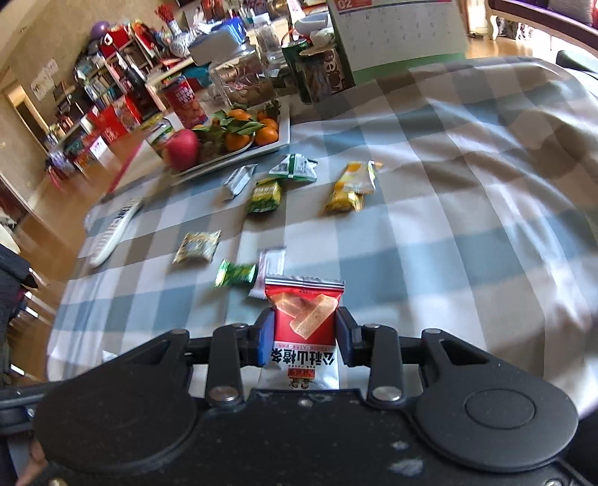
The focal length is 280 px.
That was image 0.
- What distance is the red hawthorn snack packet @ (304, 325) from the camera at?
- 0.126 m
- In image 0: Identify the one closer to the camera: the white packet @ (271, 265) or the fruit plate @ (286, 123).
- the white packet
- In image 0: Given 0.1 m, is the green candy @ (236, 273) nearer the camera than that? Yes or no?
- no
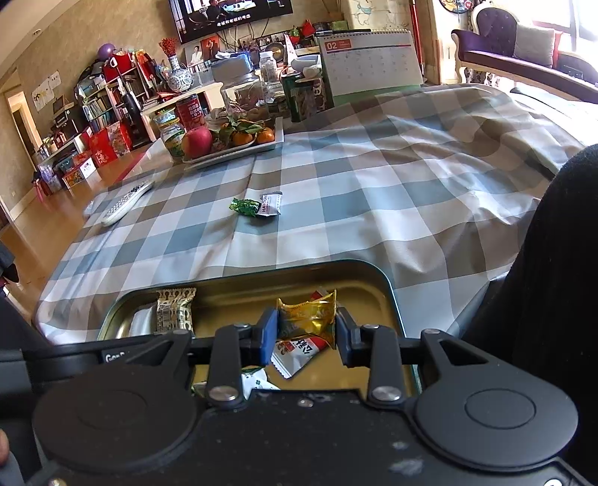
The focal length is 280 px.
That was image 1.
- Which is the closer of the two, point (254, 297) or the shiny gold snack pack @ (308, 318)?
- the shiny gold snack pack @ (308, 318)
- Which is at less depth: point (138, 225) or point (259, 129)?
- point (138, 225)
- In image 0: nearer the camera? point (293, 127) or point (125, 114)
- point (293, 127)
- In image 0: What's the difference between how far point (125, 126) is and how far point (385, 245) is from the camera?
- 1.954 m
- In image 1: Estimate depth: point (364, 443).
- 0.042 m
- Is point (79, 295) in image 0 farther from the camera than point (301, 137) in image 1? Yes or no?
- no
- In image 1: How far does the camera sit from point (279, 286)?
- 0.266 m
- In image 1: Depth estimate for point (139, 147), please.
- 2.399 m
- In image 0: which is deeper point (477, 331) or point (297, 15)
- point (297, 15)
